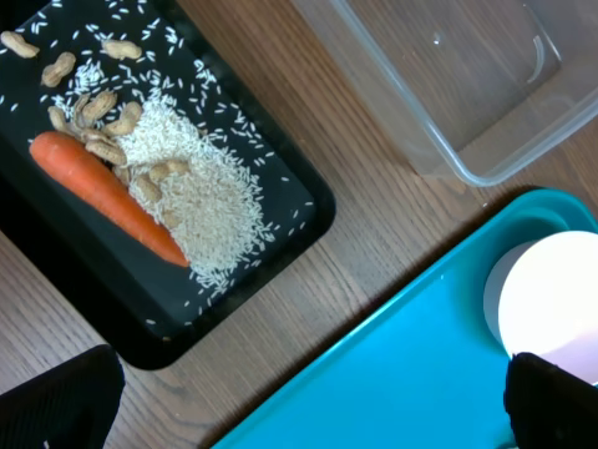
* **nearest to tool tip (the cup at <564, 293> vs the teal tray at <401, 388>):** teal tray
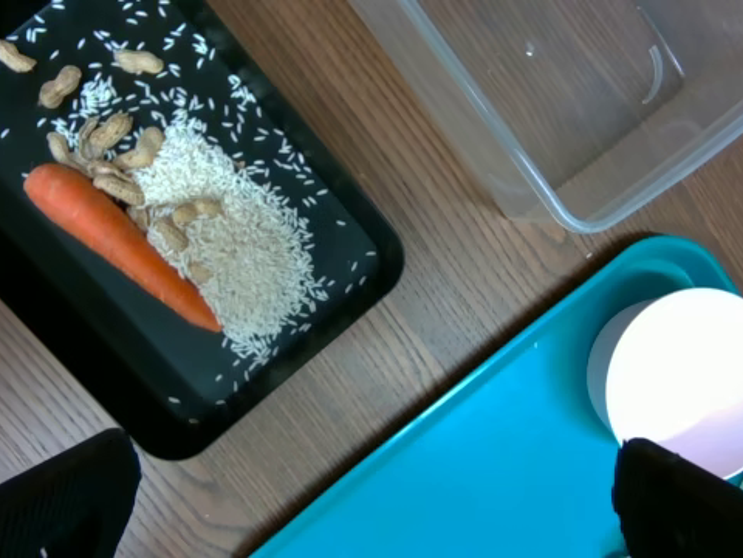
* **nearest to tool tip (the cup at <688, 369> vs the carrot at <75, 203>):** carrot
